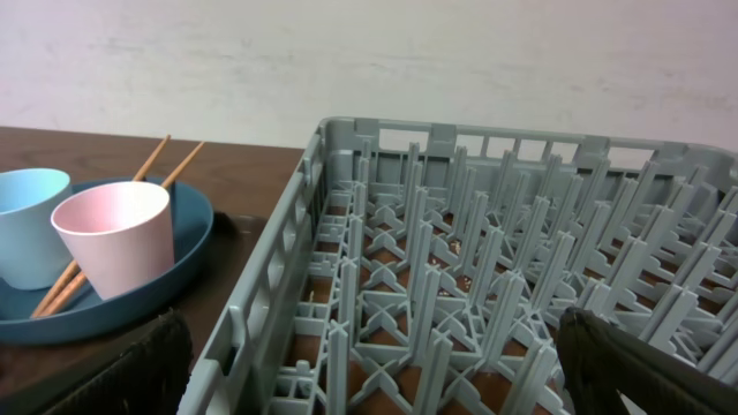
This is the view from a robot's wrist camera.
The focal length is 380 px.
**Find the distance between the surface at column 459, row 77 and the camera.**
21.6 in

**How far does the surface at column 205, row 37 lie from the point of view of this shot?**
21.3 in

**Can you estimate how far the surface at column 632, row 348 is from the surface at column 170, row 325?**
3.9 in

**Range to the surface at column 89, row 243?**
10.0 in

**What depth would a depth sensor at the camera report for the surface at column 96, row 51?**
22.1 in

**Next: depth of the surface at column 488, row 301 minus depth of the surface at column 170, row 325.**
9.0 in

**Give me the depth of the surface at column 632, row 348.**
2.7 in

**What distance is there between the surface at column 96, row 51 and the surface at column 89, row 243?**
18.0 in

